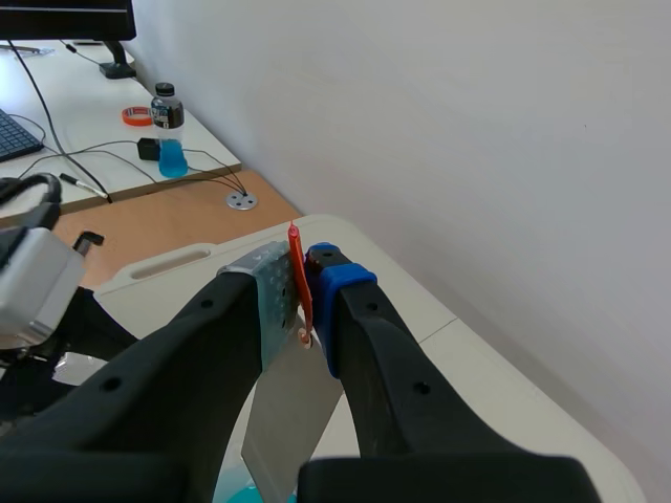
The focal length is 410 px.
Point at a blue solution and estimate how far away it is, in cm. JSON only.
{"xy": [173, 167], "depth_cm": 102.3}
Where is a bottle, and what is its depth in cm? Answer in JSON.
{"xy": [166, 105], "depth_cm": 90.6}
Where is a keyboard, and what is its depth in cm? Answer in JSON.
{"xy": [17, 141], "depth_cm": 99.6}
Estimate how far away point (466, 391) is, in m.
0.46
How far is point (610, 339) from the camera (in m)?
0.53
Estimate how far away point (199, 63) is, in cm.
117.1
